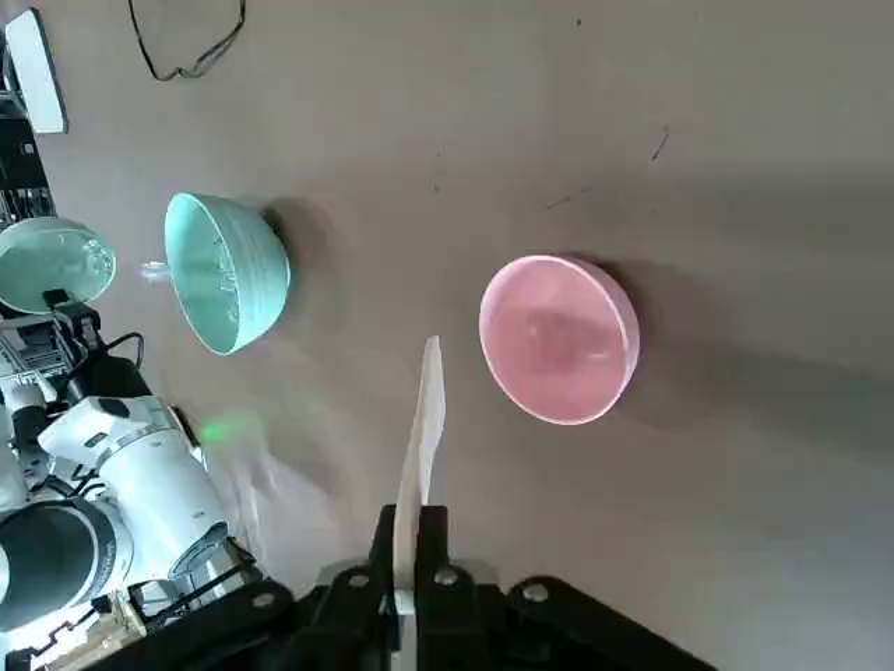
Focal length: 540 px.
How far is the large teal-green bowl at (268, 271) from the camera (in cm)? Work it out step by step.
Real size ≈ 17.1 cm
Opposite edges: (205, 195), (253, 340)
Size in pixels = √((253 - 205)² + (340 - 195)²) = 153 px
Depth = focal length × real size / size in pixels = 540 × 17.1 / 153 = 60.4 cm
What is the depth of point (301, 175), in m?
0.61
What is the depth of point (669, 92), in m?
0.32
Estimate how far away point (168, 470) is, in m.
0.49
